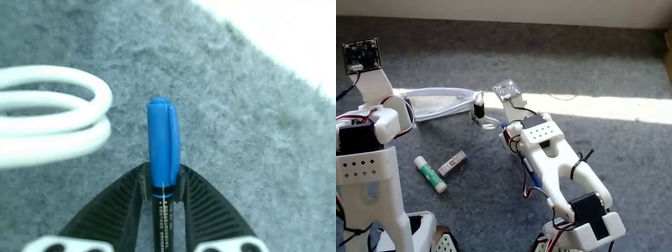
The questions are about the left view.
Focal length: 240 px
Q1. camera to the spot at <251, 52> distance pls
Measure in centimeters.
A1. about 13.8cm

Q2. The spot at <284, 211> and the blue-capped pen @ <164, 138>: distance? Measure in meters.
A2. about 0.098m

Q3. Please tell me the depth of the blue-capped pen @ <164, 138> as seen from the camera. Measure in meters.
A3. about 0.112m

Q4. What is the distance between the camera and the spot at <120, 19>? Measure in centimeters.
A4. about 13.4cm

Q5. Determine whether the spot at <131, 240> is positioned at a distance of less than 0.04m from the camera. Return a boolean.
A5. false

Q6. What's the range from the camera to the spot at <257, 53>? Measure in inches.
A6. about 5.4in

